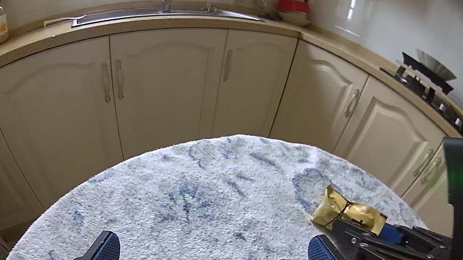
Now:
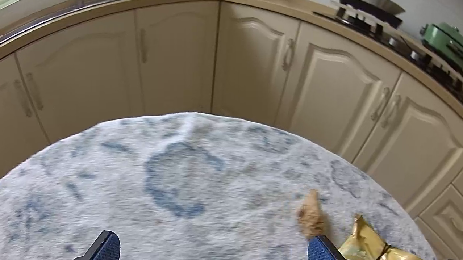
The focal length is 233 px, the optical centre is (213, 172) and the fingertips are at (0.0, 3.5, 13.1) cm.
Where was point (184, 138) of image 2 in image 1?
[315, 166]
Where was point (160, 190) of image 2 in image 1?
[306, 201]
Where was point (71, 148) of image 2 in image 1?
[220, 150]
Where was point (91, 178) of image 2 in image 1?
[250, 181]
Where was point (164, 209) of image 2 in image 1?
[310, 216]
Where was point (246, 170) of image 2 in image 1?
[354, 198]
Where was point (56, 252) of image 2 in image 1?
[225, 237]
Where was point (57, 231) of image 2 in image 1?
[224, 219]
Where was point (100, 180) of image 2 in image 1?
[258, 184]
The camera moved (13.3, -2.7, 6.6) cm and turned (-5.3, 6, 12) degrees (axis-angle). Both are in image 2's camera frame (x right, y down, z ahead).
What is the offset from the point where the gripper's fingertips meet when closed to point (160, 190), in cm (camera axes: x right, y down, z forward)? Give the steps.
In image 1: (306, 201)
Lens distortion: too large to triangulate
Depth by eye: about 20.5 cm
Right of the camera = (x - centre x) * depth / focal length = (160 - 213) * 20.5 / 233 = -4.7 cm
Down from the camera = (y - centre y) * depth / focal length = (190 - 172) * 20.5 / 233 = 1.6 cm
From the fingertips = (right, down, depth) - fingertips = (-4.7, 1.6, 20.5) - (0.0, 3.5, 13.1) = (-4.7, -1.9, 7.4) cm
If I closed now, would that point be between the fingertips? no
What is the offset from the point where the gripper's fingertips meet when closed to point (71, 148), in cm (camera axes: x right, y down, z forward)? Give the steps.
In image 1: (220, 150)
Lens distortion: too large to triangulate
Depth by eye: about 23.5 cm
Right of the camera: about -16.6 cm
Down from the camera: about -2.8 cm
From the fingertips = (right, down, depth) - fingertips = (-16.6, -2.8, 23.5) - (0.0, 3.5, 13.1) = (-16.6, -6.3, 10.4) cm
If I closed now, would that point be between the fingertips? no
